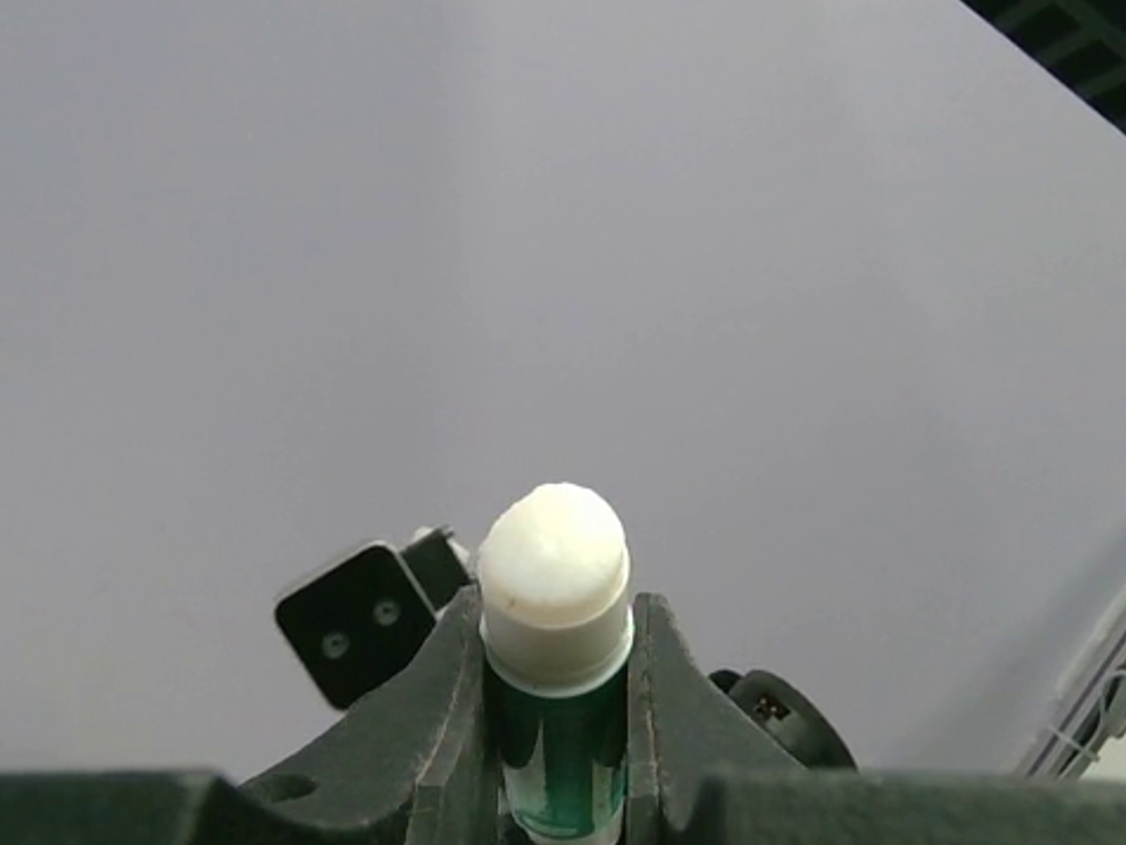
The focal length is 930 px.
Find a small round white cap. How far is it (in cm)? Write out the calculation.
Position in the image: (553, 560)
Edge pixels: (550, 484), (558, 692)
Size in the image = √((558 − 550)² + (692 − 484)²) = 208 px
Actual size ≈ 2.6 cm
Distance = focal length × actual size ÷ size in the image = 930 × 2.6 ÷ 208 = 11.6 cm
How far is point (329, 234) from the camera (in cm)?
68.9
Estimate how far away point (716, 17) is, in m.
0.68
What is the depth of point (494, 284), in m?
0.70
